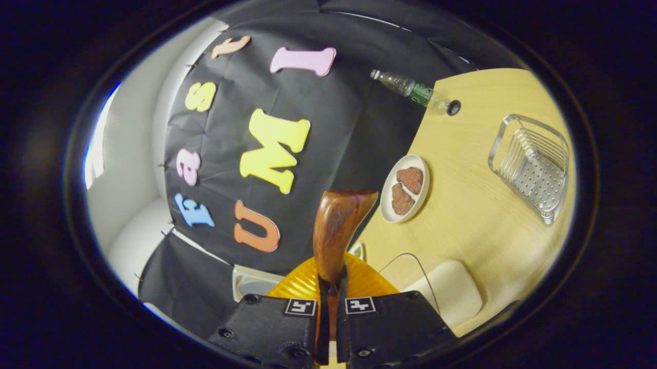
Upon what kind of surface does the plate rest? A light wooden table
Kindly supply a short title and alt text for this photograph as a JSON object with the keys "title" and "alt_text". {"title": "Gripper at a Table with Colourful Letters", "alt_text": "Fisheye view of a black gripper near a light wooden table with a plate of brown, patty-like food and a metal rack, with colourful letters on a black backdrop."}
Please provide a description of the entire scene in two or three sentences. A fisheye view shows a black gripper at the bottom edge, with a glossy brown wooden handle between its jaws. On a light wooden table are a pale plate holding two brown, patty-like pieces, a metal rack and a bottle with a green label. Behind the table, a black cloth backdrop displays colourful letters.
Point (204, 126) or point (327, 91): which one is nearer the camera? point (327, 91)
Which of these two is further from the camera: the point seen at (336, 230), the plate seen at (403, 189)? the plate
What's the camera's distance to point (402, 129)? 56.6 cm
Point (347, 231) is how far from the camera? 8.5 cm
